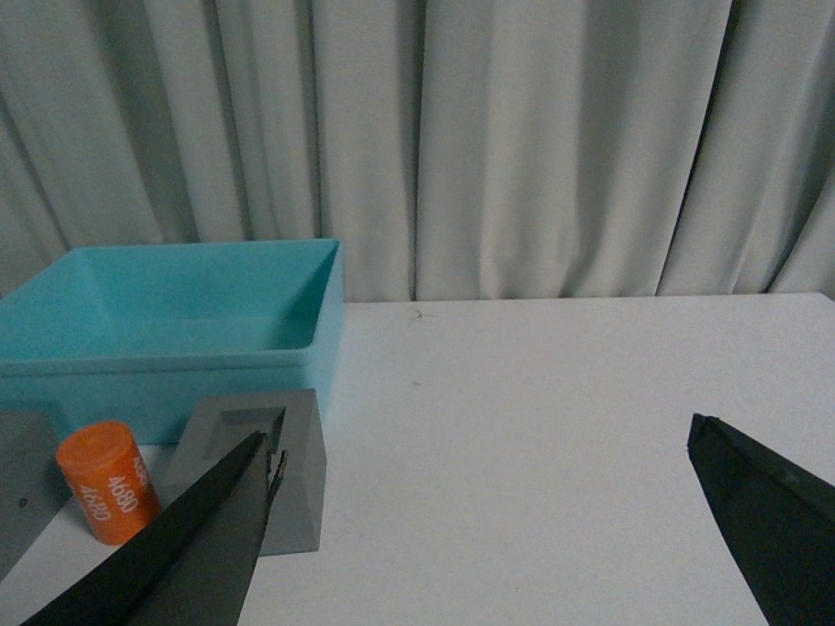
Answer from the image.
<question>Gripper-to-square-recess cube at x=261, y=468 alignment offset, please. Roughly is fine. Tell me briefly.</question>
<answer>Just 4 centimeters to the left and 0 centimeters down.</answer>
